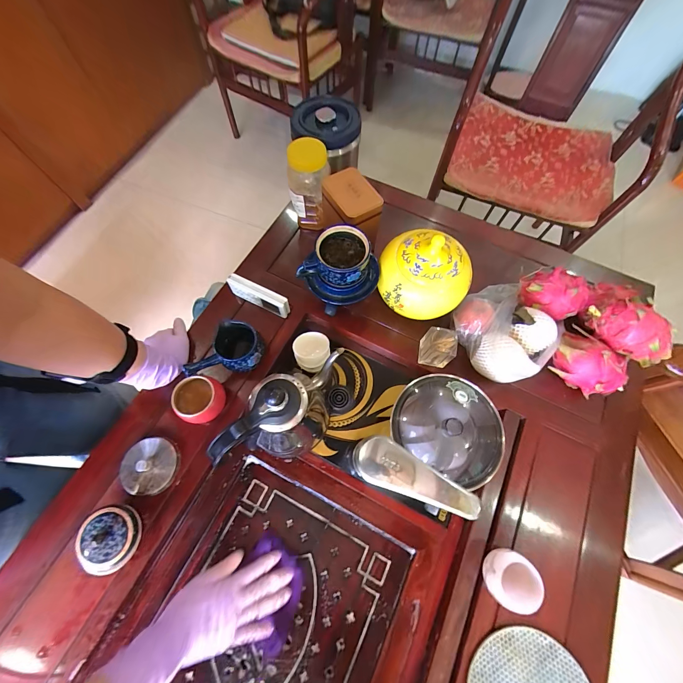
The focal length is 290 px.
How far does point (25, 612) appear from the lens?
389 millimetres

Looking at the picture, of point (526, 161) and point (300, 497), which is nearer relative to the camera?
point (300, 497)

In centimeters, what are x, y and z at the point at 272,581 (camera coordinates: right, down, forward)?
(-9.9, 34.5, 42.1)

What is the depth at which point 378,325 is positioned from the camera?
0.57 meters

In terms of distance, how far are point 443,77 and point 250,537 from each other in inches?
92.20

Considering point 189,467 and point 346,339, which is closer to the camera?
point 189,467

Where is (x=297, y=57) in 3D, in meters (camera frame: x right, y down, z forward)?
(-0.151, -0.961, 0.992)

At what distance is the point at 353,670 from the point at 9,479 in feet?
1.81

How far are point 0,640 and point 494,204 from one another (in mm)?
1452

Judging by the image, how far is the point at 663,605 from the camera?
1.25 metres

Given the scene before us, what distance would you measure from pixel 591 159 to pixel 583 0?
424 millimetres

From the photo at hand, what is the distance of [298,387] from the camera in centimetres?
40.1

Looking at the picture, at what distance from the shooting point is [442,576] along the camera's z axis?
43.8 cm

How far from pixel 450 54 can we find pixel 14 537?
227.0cm

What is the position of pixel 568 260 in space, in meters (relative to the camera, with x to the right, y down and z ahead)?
(0.511, -0.182, 0.660)

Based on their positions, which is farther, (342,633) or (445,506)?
(342,633)

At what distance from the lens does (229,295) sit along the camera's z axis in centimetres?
57.4

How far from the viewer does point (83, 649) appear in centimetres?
37.7

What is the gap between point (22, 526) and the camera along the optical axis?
42.5 cm

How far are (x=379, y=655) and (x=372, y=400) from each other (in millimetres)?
357

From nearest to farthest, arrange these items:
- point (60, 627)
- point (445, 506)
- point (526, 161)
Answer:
point (445, 506) → point (60, 627) → point (526, 161)

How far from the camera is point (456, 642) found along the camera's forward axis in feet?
1.28

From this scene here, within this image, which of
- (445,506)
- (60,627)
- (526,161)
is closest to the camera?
(445,506)
